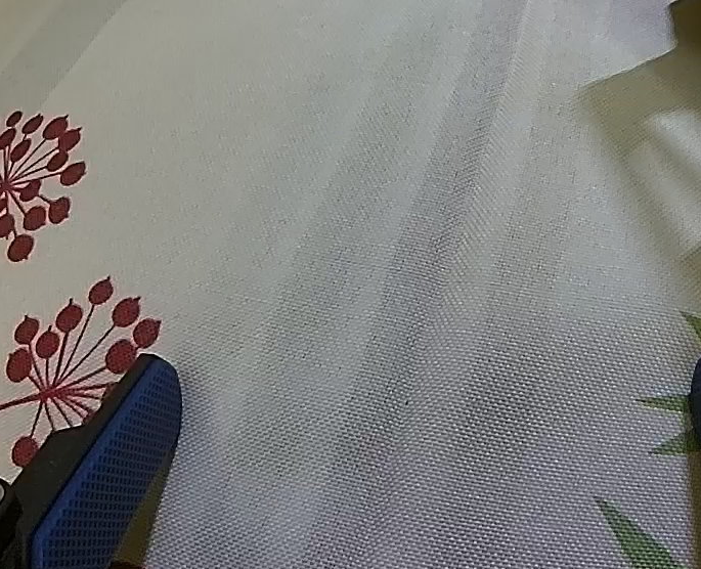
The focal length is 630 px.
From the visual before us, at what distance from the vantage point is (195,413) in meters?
0.121

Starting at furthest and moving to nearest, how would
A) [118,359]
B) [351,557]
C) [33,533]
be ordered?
[118,359] → [351,557] → [33,533]

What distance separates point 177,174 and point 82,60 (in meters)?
0.065

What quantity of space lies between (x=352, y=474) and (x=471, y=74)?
0.102 m

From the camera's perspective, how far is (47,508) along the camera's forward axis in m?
0.077

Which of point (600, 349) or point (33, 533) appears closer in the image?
point (33, 533)

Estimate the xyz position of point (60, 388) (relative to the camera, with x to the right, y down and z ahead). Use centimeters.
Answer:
(-6.3, 2.4, 12.6)

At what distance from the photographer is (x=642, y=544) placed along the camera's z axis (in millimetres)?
98

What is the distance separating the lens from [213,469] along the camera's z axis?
11.5 cm

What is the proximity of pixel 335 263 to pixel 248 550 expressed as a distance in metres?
0.061

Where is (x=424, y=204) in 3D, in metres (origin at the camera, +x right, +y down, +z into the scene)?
(0.016, -0.018, 0.136)

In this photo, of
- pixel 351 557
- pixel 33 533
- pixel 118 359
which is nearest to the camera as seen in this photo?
pixel 33 533

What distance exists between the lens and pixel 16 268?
0.142 meters

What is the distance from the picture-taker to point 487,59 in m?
0.154

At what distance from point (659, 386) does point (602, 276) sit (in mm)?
26

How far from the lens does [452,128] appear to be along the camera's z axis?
145mm

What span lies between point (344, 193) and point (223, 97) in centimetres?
4.7

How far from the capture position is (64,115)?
0.541 feet

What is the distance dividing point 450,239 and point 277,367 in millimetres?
45

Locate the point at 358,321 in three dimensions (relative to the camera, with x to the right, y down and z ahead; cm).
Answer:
(0.2, 0.7, 12.6)

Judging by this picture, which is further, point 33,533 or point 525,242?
point 525,242

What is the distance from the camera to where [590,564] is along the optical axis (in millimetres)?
98
